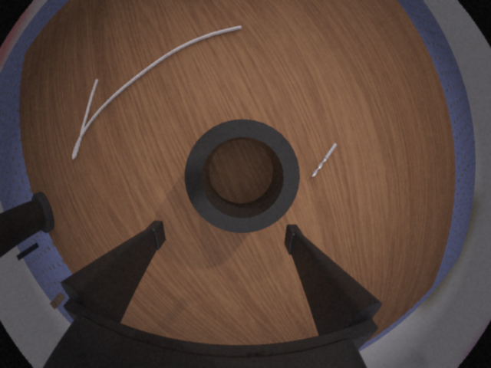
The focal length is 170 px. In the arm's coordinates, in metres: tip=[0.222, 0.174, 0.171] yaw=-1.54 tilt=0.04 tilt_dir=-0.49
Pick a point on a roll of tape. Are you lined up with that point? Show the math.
Roll of tape: at (255, 208)
Spot straight below the gripper: (228, 198)
Offset right in the image ~ 0.030 m
Offset up in the image ~ -0.003 m
Image right, in the arm's axes = (cos(yaw), sin(yaw)) = (cos(-1.54), sin(-1.54)) = (0.031, -1.000)
Image up, in the arm's axes = (-sin(yaw), cos(yaw)) = (1.000, 0.031)
Move = offset right * image right + offset up * image up = 0.030 * (0.031, -1.000) + (-0.003) * (1.000, 0.031) = (-0.002, -0.030) m
Target = tip + move = (0.222, 0.174) + (-0.002, -0.030) = (0.220, 0.144) m
Length of the move = sqrt((-0.002)**2 + (-0.030)**2) = 0.030 m
Lined up (within 0.02 m)? 0.030 >= 0.02, so no
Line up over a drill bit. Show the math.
Drill bit: at (324, 159)
Spot straight below the gripper: (228, 198)
Offset right in the image ~ 0.120 m
Offset up in the image ~ 0.052 m
Image right, in the arm's axes = (cos(yaw), sin(yaw)) = (cos(-1.54), sin(-1.54)) = (0.031, -1.000)
Image up, in the arm's axes = (-sin(yaw), cos(yaw)) = (1.000, 0.031)
Move = offset right * image right + offset up * image up = 0.120 * (0.031, -1.000) + 0.052 * (1.000, 0.031) = (0.056, -0.118) m
Target = tip + move = (0.222, 0.174) + (0.056, -0.118) = (0.278, 0.056) m
Length of the move = sqrt(0.056**2 + (-0.118)**2) = 0.131 m
Lined up already (within 0.02 m)? 0.131 >= 0.02, so no
